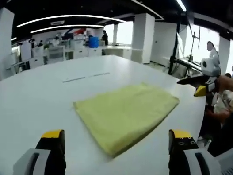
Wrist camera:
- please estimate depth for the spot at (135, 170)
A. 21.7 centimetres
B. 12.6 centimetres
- B. 12.6 centimetres
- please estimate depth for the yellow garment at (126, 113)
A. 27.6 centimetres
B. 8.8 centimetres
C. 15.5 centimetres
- A. 27.6 centimetres
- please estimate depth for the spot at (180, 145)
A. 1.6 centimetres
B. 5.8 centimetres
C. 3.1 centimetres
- B. 5.8 centimetres
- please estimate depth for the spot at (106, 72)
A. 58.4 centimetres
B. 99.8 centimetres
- A. 58.4 centimetres
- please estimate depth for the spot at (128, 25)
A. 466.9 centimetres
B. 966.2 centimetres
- A. 466.9 centimetres
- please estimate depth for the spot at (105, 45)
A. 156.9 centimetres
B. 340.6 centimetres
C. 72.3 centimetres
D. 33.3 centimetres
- B. 340.6 centimetres
